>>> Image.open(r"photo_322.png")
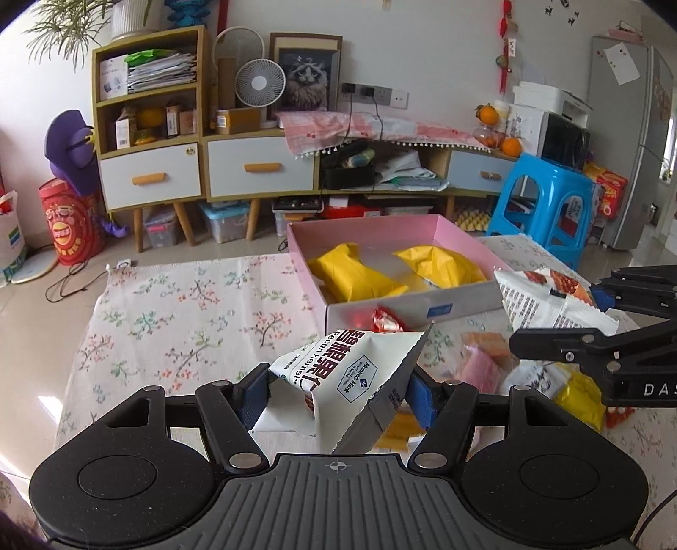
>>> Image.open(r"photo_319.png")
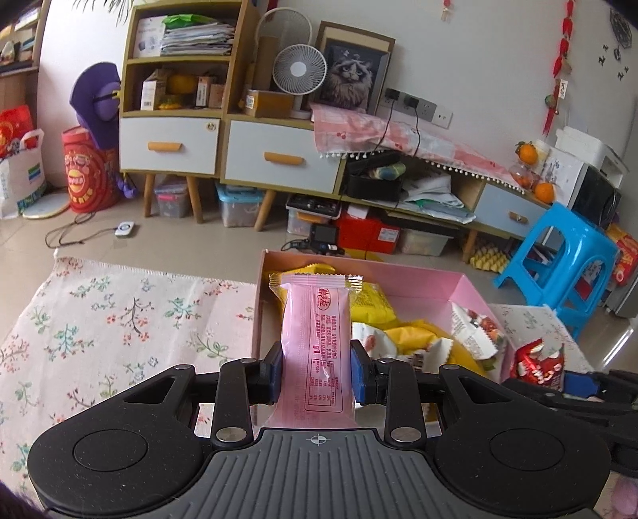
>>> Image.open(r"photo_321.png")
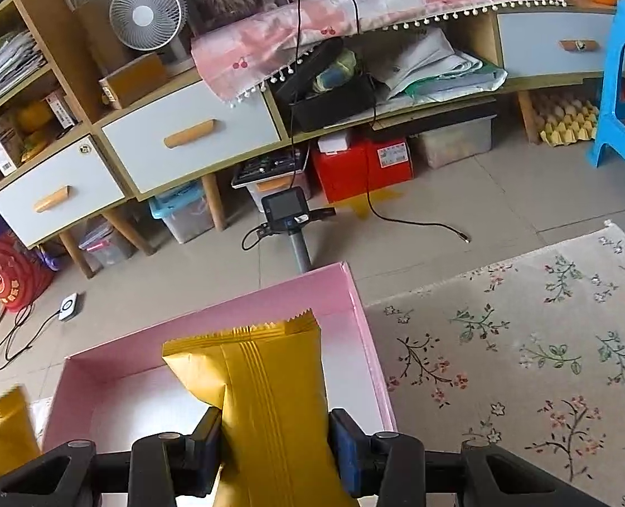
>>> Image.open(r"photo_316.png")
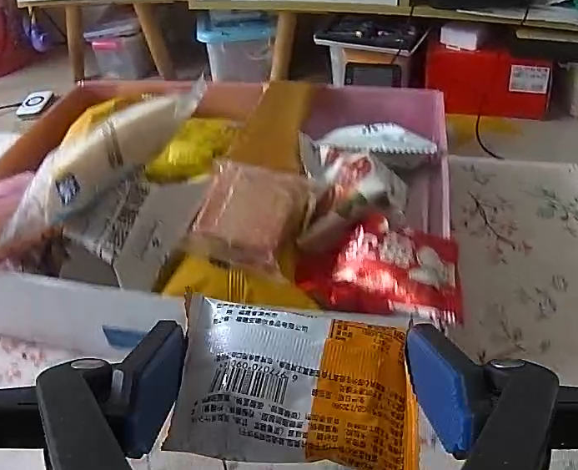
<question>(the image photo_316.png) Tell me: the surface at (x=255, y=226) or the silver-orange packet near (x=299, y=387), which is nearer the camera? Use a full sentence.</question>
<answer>In the comparison between the surface at (x=255, y=226) and the silver-orange packet near (x=299, y=387), the closer to the camera is the silver-orange packet near (x=299, y=387).</answer>
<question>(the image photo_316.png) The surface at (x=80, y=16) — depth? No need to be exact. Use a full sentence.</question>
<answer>The distance between the lens and the surface at (x=80, y=16) is 117 cm.</answer>
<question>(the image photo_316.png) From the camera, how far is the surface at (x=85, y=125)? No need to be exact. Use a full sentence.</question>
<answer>As far as I can tell, the surface at (x=85, y=125) is 35 cm from the camera.</answer>
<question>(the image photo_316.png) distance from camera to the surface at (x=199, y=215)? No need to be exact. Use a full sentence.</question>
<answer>The estimated depth of the surface at (x=199, y=215) from the camera is 25 cm.</answer>
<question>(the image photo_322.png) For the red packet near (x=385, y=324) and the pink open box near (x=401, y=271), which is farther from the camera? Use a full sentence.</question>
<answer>Of the red packet near (x=385, y=324) and the pink open box near (x=401, y=271), the one farther from the camera is the pink open box.</answer>
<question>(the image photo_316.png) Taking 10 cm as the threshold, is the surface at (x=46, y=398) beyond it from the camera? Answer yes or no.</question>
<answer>No</answer>
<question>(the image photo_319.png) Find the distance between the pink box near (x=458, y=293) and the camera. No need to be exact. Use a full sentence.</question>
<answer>The pink box near (x=458, y=293) lies at roughly 35 cm from the camera.</answer>
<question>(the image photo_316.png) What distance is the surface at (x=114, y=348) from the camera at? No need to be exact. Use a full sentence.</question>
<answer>The distance between the camera and the surface at (x=114, y=348) comes out to 27 cm.</answer>
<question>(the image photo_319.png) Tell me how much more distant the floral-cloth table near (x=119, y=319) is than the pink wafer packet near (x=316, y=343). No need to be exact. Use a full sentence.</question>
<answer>The floral-cloth table near (x=119, y=319) sits deeper in the scene than the pink wafer packet near (x=316, y=343), by 10 cm.</answer>
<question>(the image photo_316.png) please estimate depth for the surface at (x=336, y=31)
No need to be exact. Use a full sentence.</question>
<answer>In camera coordinates, the surface at (x=336, y=31) has a depth of 105 cm.</answer>
